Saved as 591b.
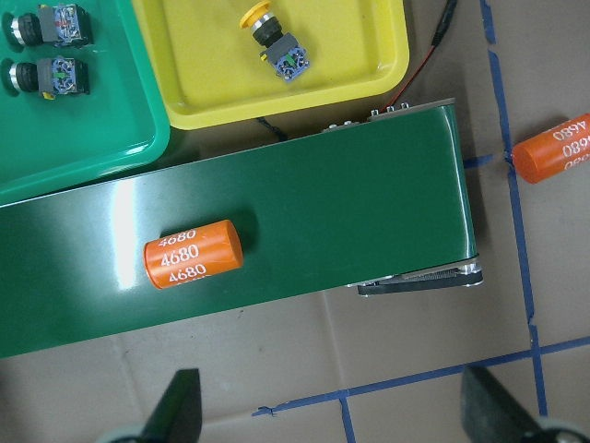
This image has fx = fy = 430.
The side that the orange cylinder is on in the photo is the left.
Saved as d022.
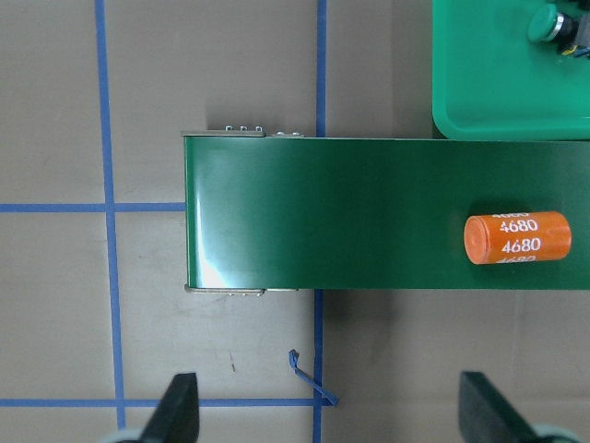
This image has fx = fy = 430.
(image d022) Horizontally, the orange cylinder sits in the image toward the right.
